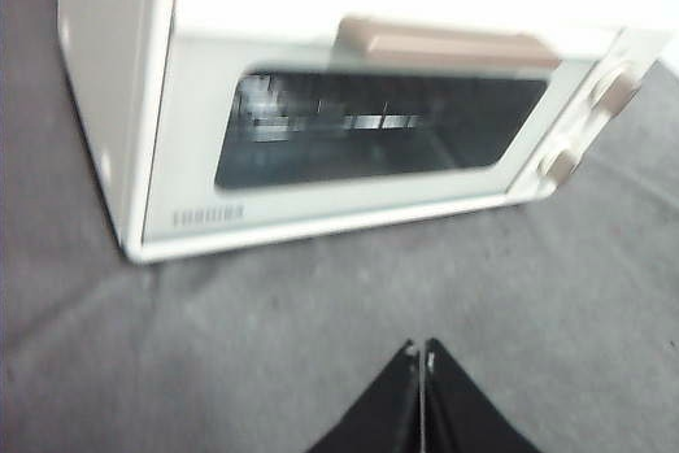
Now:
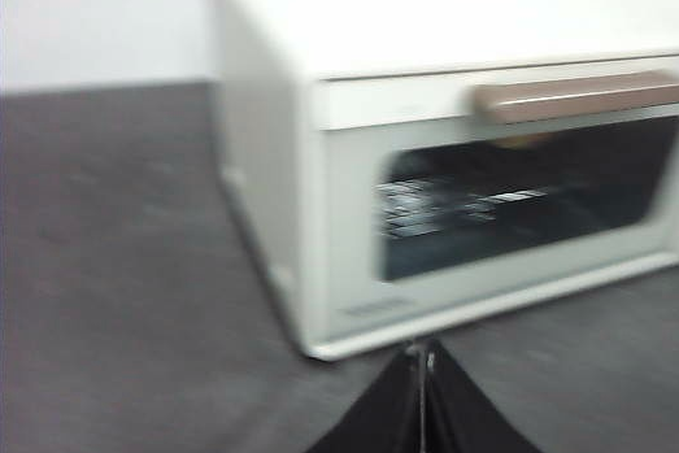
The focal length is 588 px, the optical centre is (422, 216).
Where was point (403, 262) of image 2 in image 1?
[247, 174]
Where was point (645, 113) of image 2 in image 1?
[516, 74]
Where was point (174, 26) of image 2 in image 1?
out of view
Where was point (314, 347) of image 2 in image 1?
[136, 247]
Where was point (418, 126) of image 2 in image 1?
[287, 44]
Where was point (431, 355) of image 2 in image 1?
on the gripper
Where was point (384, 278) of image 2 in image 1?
[225, 187]
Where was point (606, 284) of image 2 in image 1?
[445, 215]
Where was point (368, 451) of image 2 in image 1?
on the gripper
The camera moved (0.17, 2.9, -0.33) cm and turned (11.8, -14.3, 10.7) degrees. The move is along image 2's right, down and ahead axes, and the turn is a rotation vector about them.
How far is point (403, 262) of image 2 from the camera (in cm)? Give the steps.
Same point in image 1: (247, 174)
Lens distortion: small
With the camera's turn undone = (247, 174) rotated by (-11.8, 14.3, -10.7) degrees = (404, 314)
Parallax in y = 314 − 262 = 52 px
Pixels from centre = 314 − 216 = 98 px
Depth = (focal length × move down − pixels from centre × move ahead) ÷ parallax = (588 × 2.9 − 98 × (-0.33)) ÷ 52 = (1705.2 − (-32.34)) ÷ 52 = 1737.54 ÷ 52 = 33.4 cm
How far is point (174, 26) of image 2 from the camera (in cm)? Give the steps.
Same point in image 1: out of view, so can't triangulate
Depth by eye ≈ 66.0 cm
